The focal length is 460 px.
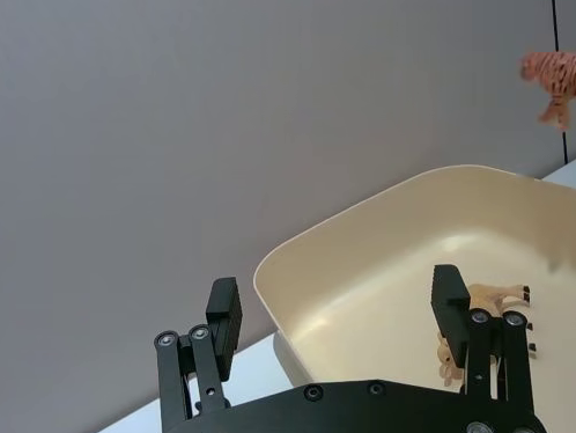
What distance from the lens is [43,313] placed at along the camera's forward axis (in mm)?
340

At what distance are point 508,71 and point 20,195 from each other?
462 millimetres

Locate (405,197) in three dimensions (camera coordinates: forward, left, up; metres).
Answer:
(0.426, -0.111, 0.018)

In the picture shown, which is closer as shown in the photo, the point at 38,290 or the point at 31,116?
the point at 31,116

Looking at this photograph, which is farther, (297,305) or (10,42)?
(297,305)

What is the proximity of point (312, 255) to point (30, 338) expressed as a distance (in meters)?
0.223

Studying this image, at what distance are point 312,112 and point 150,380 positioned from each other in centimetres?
26.5

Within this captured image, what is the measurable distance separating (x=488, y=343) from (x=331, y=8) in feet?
0.989

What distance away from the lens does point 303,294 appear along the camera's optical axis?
15.83 inches

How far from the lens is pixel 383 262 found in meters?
0.435

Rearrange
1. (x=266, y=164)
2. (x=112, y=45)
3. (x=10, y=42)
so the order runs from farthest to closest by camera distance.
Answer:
(x=266, y=164) → (x=112, y=45) → (x=10, y=42)

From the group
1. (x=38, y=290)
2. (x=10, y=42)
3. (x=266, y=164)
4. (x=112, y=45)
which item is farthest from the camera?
(x=266, y=164)

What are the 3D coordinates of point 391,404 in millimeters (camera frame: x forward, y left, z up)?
(120, -27, -49)

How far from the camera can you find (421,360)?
0.337m

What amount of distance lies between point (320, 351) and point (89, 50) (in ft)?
0.908

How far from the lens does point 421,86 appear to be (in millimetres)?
423

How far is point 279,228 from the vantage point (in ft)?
1.327

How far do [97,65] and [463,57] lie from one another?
331mm

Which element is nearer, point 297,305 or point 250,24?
point 250,24

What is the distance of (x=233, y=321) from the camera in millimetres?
172

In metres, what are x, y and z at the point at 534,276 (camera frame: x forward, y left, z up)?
(0.378, -0.211, -0.051)

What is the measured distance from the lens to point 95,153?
0.321m

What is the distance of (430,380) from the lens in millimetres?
319
